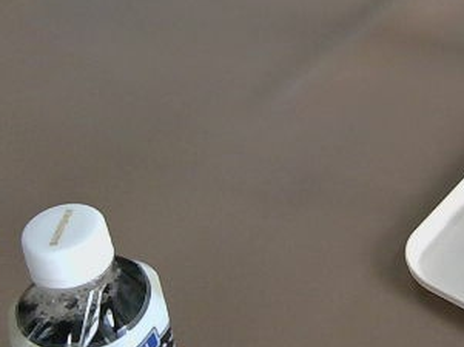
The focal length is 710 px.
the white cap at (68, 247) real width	3 centimetres
